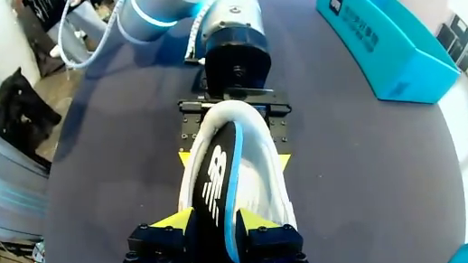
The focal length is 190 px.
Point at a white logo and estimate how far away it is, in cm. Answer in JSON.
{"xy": [210, 192], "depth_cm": 13.2}
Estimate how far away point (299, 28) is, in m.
0.36
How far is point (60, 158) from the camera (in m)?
0.27
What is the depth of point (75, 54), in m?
1.13
